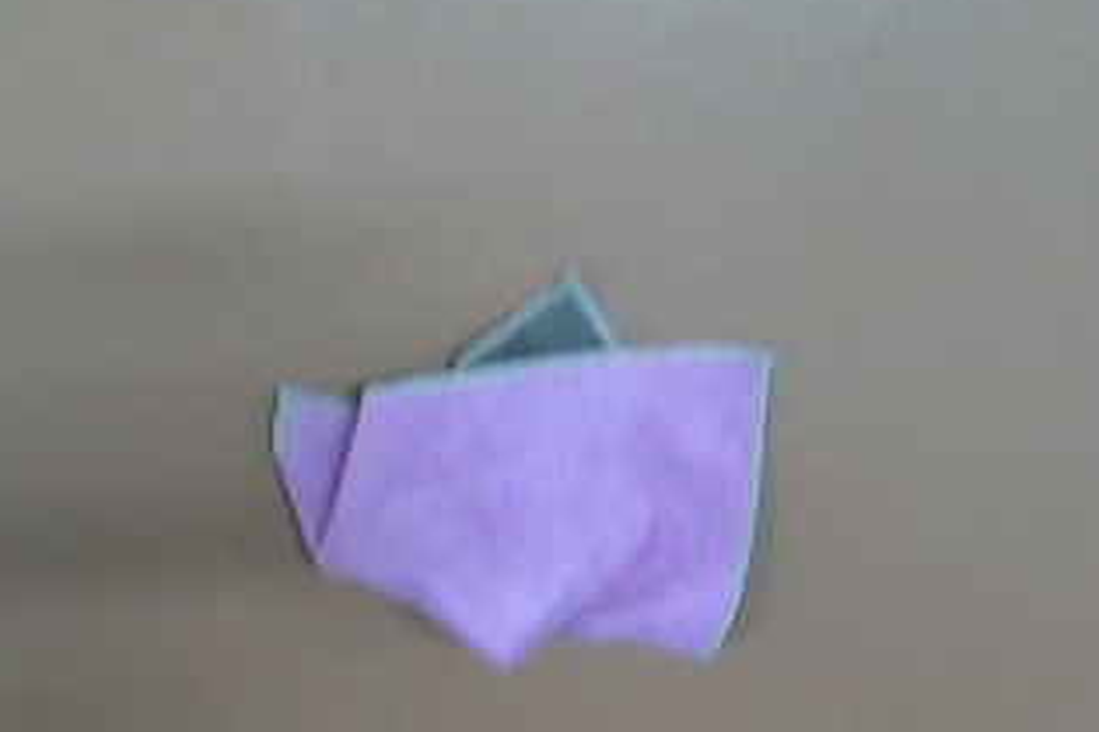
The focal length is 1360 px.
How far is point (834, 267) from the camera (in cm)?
54.4
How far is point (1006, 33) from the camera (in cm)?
51.7
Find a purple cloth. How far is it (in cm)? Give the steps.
Pixel: (537, 499)
Edges: (299, 521), (754, 497)
Apparent size = sqrt((754 - 299)^2 + (521 - 497)^2) = 456 px
Physical size ≈ 18.9 cm
Distance = focal length * physical size / apparent size = 1360 * 18.9 / 456 = 56.4 cm
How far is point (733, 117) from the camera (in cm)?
52.1
